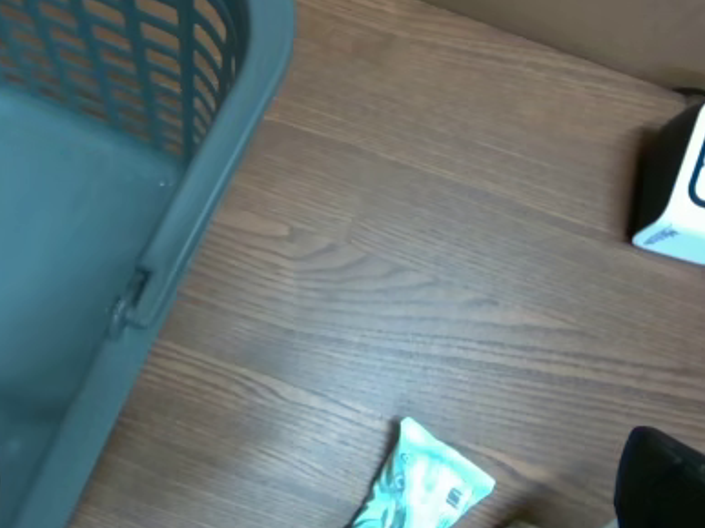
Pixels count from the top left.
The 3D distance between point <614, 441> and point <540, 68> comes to 34 cm.
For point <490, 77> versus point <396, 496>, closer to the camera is point <396, 496>.
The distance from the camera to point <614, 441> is 51 cm.
